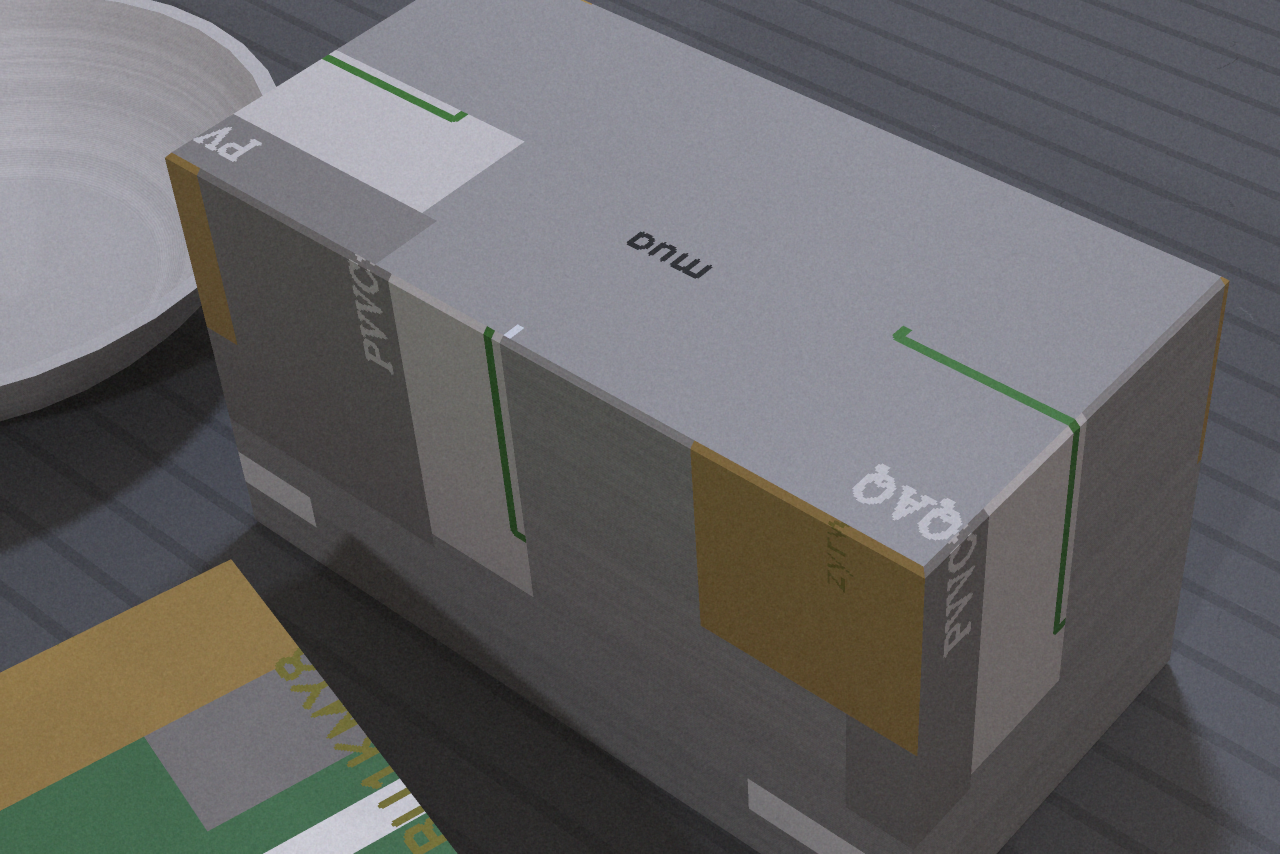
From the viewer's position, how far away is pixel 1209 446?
366 millimetres

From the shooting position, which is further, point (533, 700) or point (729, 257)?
point (533, 700)

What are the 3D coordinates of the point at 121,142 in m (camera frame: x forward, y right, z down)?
(0.430, -0.100, -0.055)

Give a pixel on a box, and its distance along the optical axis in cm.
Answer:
(709,414), 26.9 cm

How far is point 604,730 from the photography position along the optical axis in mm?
323

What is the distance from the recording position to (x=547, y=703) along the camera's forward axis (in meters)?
0.330

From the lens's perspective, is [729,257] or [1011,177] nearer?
[729,257]

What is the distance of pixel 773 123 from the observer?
312 millimetres

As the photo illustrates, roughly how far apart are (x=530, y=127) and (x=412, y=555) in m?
0.067

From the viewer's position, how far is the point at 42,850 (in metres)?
0.276

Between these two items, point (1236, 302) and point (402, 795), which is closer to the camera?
point (402, 795)

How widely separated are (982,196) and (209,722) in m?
0.123

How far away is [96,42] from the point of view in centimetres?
43.3

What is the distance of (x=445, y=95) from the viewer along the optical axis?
1.055ft

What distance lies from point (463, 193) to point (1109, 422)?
9.3 cm

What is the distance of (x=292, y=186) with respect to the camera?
12.11 inches

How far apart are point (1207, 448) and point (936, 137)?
9.6 cm

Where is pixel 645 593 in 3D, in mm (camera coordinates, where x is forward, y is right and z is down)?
(293, 1, 22)
